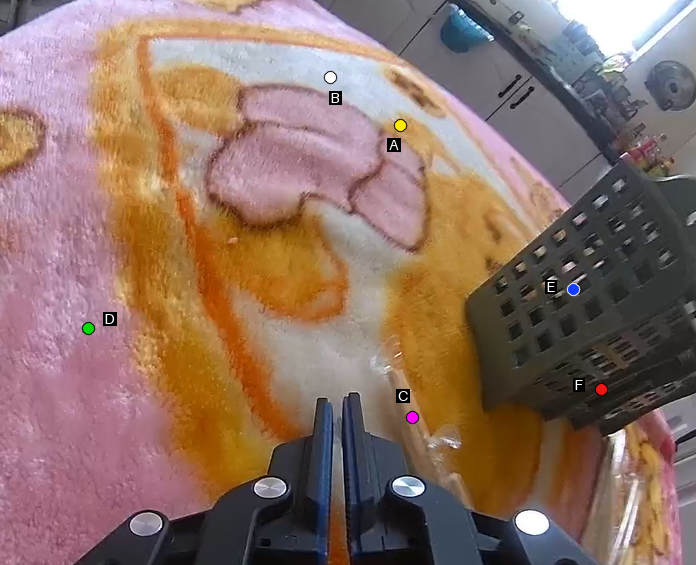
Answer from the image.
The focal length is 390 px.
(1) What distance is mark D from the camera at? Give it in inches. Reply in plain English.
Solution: It's 3.8 inches away.
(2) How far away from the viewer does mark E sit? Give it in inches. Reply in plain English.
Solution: It's roughly 6.2 inches from the lens.
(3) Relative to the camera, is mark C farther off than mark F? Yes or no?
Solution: no
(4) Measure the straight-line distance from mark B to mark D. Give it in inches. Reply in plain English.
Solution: Close to 10.9 inches.
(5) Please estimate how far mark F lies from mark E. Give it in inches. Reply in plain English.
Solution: Close to 2.9 inches.
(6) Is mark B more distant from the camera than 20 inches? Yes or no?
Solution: no
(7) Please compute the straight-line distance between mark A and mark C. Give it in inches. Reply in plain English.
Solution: 9.9 inches or so.
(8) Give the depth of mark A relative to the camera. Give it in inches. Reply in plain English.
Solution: 12.4 inches, roughly.
